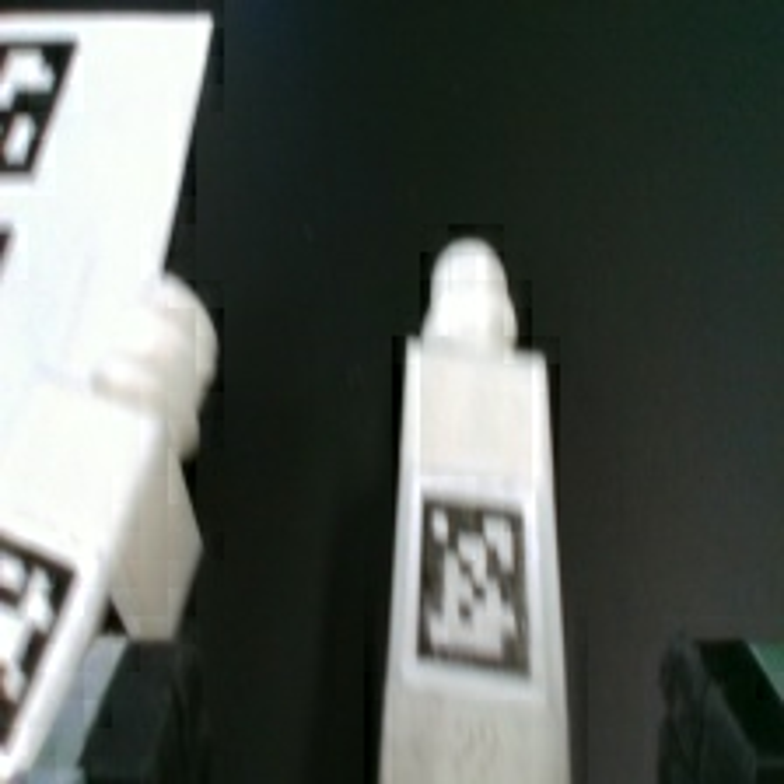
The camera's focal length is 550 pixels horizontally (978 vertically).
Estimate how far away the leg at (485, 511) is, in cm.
10.2
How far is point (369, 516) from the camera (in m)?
0.14
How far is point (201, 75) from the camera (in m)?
0.20
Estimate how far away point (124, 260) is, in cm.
16.7
